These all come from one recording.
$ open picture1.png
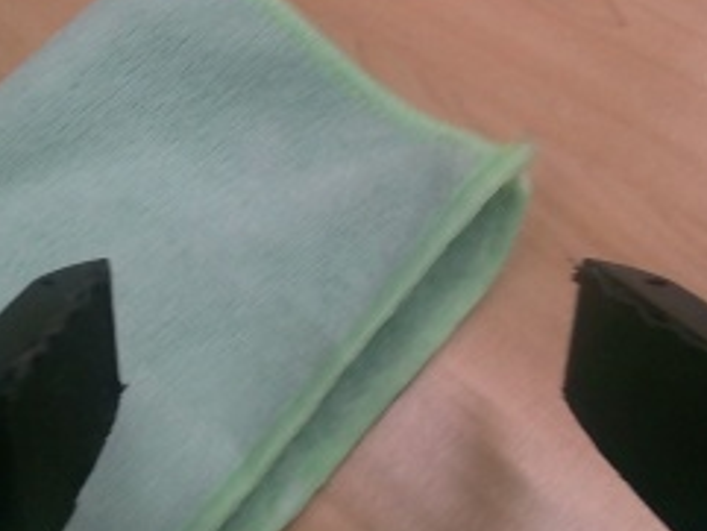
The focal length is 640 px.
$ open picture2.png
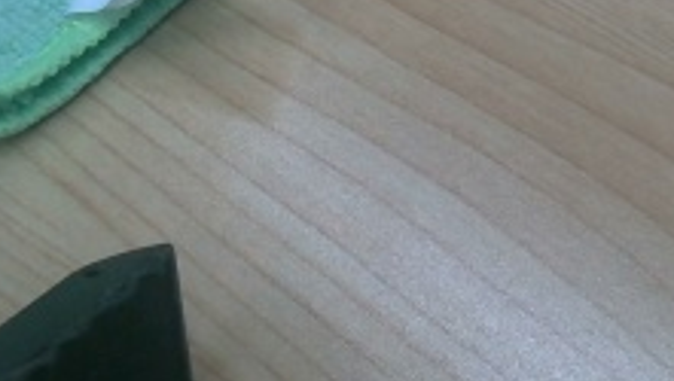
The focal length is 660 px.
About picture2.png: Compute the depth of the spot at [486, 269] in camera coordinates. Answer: Maybe 0.101 metres.
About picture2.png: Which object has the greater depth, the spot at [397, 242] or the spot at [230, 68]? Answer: My answer is the spot at [230, 68].
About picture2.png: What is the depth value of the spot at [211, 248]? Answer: Maybe 0.111 metres.
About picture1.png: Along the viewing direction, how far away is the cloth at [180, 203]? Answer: About 0.153 metres from the camera.
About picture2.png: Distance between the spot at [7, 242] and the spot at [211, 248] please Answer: roughly 0.034 metres
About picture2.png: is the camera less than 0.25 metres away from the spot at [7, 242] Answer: Yes.
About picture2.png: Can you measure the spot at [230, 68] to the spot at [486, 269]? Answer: About 0.061 metres, straight-line.
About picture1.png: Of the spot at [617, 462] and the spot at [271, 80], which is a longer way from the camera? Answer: I'd go with the spot at [271, 80].
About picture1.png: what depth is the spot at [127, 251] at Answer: Close to 0.147 metres.
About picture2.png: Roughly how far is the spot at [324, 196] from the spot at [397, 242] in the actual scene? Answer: Estimated: 0.015 metres.
